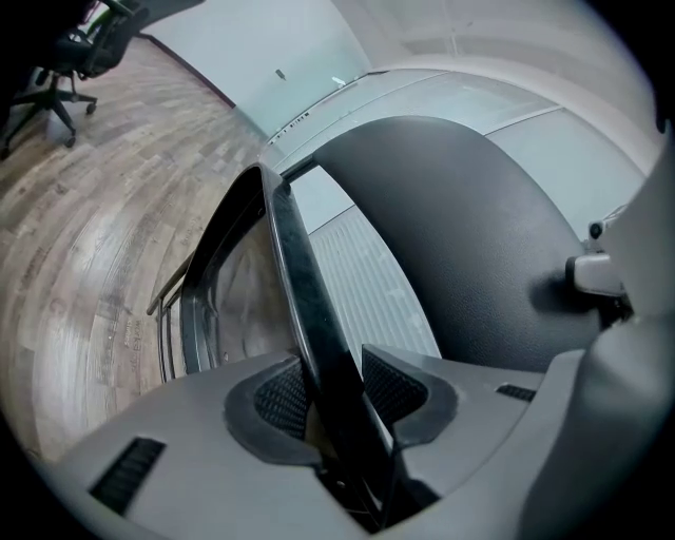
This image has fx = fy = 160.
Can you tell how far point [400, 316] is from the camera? 42 centimeters.
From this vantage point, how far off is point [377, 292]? 49 centimeters.
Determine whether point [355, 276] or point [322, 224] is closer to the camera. Point [355, 276].
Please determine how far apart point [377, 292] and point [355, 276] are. 10 centimeters.
